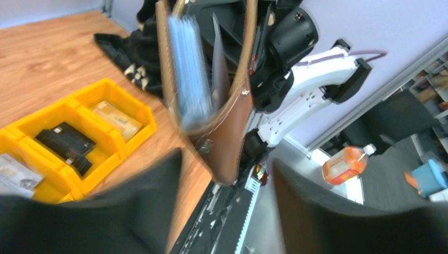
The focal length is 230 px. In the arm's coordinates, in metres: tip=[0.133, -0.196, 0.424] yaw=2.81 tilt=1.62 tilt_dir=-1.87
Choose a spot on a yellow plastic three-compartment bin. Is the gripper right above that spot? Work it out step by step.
Yellow plastic three-compartment bin: pixel (69, 186)
Spot straight below the gripper: below the image
Error right in the image ≈ -0.153 m
Error up in the image ≈ 0.112 m
Image right, in the arm's axes = (cos(yaw), sin(yaw)) = (cos(2.81), sin(2.81)) = (-0.946, 0.326)
Image up, in the arm's axes = (-sin(yaw), cos(yaw)) = (-0.326, -0.946)
Move = error right * image right + error up * image up = -0.153 * (-0.946, 0.326) + 0.112 * (-0.326, -0.946) = (0.108, -0.156) m
Target = tip + move = (0.133, -0.196) + (0.108, -0.156) = (0.241, -0.352) m
Length of the move = sqrt(0.108^2 + (-0.156)^2) = 0.190 m
Lined up (within 0.02 m)? 0.190 >= 0.02, so no
